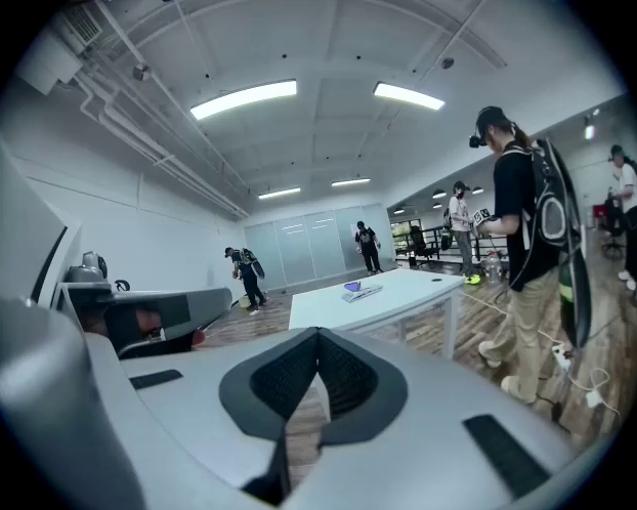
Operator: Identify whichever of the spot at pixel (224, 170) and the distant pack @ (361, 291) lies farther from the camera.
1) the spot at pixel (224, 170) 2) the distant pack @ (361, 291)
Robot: 1)
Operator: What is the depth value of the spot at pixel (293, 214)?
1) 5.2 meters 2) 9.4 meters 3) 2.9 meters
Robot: 1)
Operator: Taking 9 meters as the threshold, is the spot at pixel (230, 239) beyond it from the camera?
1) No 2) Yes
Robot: 1)
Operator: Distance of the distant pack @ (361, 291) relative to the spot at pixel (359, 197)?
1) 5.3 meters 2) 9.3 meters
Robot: 1)
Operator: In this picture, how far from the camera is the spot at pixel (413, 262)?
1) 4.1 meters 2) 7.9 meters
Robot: 1)
